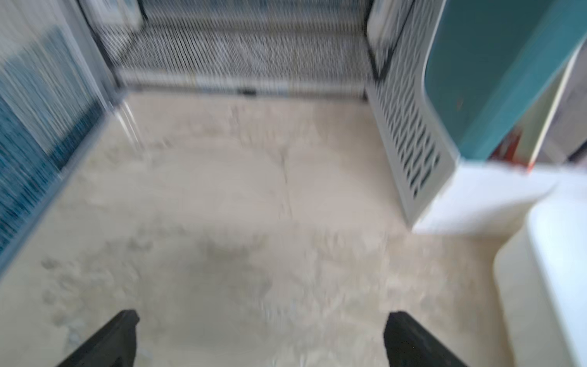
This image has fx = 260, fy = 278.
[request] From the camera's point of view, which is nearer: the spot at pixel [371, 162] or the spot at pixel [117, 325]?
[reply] The spot at pixel [117, 325] is in front.
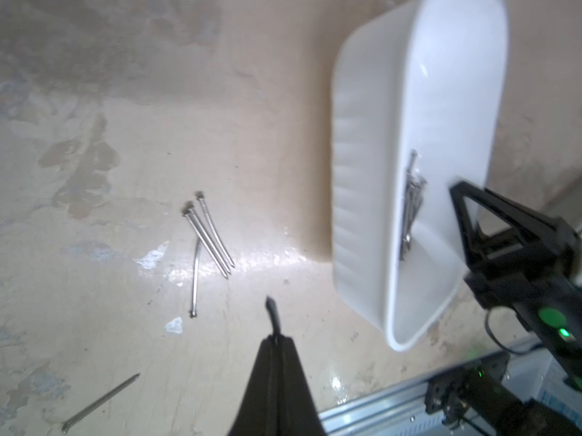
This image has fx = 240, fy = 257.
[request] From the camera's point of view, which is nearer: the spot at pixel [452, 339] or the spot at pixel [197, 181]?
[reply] The spot at pixel [197, 181] is in front.
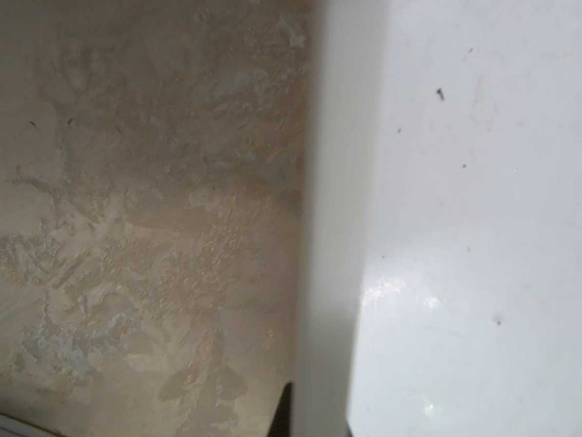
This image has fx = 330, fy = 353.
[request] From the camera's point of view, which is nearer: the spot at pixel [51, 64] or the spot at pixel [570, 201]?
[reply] The spot at pixel [570, 201] is in front.
